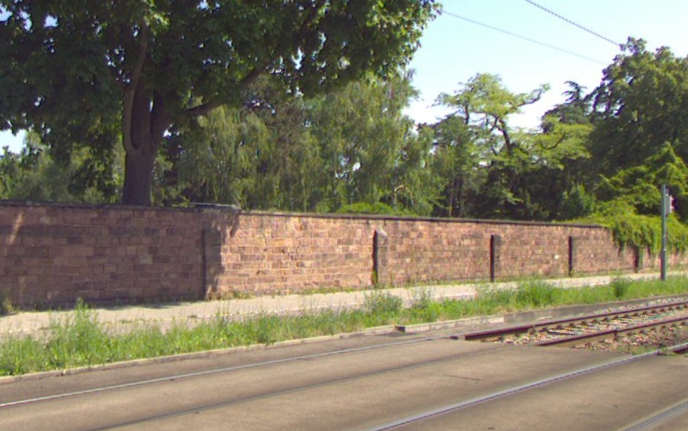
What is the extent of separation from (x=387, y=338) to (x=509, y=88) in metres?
54.6

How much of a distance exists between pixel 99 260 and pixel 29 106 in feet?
10.7

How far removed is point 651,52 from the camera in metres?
79.6

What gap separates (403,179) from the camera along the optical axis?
5425 cm

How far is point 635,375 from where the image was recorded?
1014 cm

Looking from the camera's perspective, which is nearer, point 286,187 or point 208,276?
point 208,276

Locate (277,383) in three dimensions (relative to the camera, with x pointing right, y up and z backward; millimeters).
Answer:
(-675, -1647, -8900)

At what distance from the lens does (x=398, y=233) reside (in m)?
26.4

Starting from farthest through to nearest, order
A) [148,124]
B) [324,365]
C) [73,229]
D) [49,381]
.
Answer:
1. [148,124]
2. [73,229]
3. [324,365]
4. [49,381]

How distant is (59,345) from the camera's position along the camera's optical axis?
9.59m

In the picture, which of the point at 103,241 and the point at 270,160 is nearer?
the point at 103,241

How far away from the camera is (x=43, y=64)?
14.9m

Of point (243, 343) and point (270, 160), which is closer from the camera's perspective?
point (243, 343)

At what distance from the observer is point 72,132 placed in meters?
20.5

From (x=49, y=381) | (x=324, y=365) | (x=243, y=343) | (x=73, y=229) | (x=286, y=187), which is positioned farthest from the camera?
(x=286, y=187)

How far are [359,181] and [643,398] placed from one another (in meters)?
45.8

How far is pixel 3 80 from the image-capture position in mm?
15400

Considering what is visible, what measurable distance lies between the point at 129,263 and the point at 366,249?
8956 millimetres

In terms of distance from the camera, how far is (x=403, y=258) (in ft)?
87.4

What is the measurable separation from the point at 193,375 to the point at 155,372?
1.69ft

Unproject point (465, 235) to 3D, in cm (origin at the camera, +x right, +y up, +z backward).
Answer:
(378, -64, -2972)

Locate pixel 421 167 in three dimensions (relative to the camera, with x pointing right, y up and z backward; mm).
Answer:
(4465, 2780, -55268)

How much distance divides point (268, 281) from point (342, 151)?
38.3 metres
